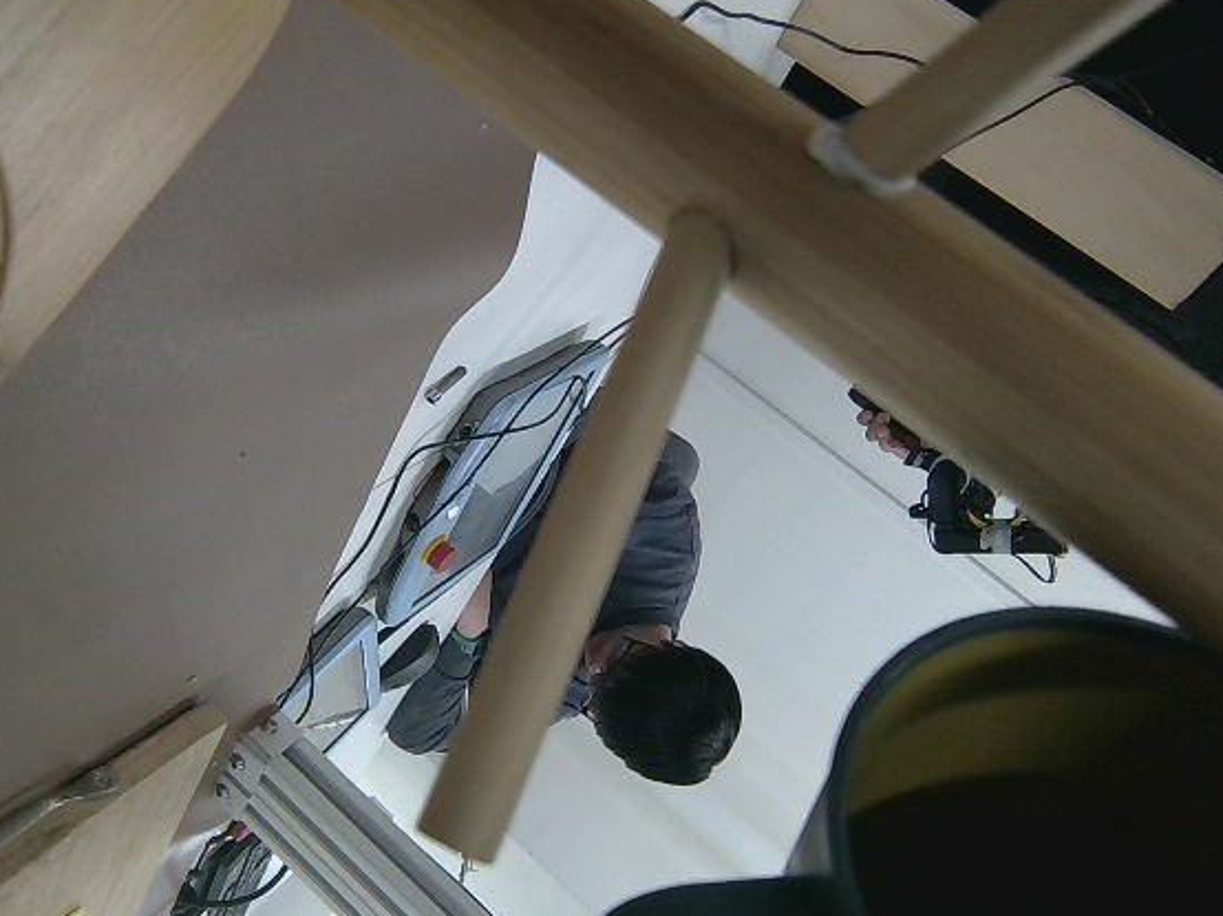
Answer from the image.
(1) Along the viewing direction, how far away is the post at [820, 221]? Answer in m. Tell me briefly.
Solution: In this image, the depth of the post at [820, 221] is roughly 0.123 meters.
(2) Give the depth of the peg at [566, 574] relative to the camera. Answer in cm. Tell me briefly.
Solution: The camera is separated from the peg at [566, 574] by 11.6 centimeters.
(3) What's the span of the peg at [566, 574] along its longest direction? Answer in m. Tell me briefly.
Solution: Judging from the image, the peg at [566, 574] is about 0.080 meters long.
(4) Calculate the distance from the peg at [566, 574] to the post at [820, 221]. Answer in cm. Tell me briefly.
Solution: Measured in 3D, the distance from the peg at [566, 574] to the post at [820, 221] is 5.2 centimeters.
